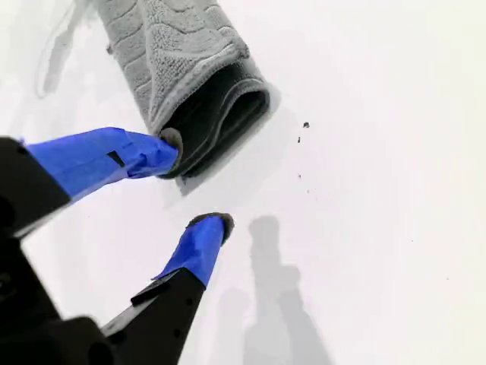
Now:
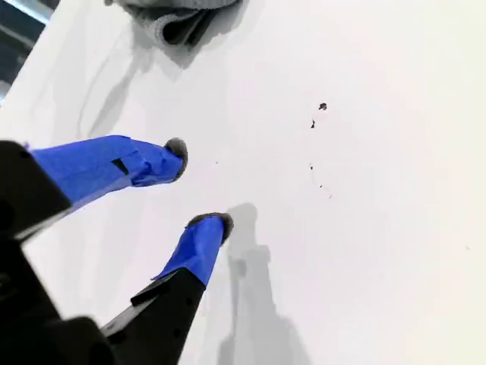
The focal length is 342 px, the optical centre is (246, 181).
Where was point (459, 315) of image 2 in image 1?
[421, 295]
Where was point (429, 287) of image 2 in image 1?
[401, 276]
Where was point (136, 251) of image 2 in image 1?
[156, 250]
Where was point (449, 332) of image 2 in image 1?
[415, 307]
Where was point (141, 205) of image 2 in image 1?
[157, 210]
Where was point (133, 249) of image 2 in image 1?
[153, 249]
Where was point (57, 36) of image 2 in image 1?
[35, 32]
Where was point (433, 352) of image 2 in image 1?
[404, 320]
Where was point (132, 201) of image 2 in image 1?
[147, 207]
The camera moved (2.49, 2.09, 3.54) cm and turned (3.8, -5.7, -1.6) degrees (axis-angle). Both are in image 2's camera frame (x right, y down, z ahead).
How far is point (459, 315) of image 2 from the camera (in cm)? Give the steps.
In image 1: (421, 295)
Lens distortion: small
Corrected for the turn = (421, 295) rotated by (-3.8, 5.7, 1.6) degrees = (468, 334)
Parallax in y = 334 - 315 = 19 px
Pixels from centre = 334 - 181 = 153 px
Depth = (focal length × move down - pixels from centre × move ahead) / parallax = (342 × 2.09 - 153 × 3.54) / 19 = (714.78 - 541.62) / 19 = 173.16 / 19 = 9.1 cm
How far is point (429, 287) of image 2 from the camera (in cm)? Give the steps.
In image 1: (401, 276)
Lens distortion: small
Corrected for the turn = (401, 276) rotated by (-3.8, 5.7, 1.6) degrees = (445, 312)
Parallax in y = 312 - 287 = 25 px
Pixels from centre = 312 - 181 = 131 px
Depth = (focal length × move down - pixels from centre × move ahead) / parallax = (342 × 2.09 - 131 × 3.54) / 25 = (714.78 - 463.74) / 25 = 251.04 / 25 = 10.0 cm
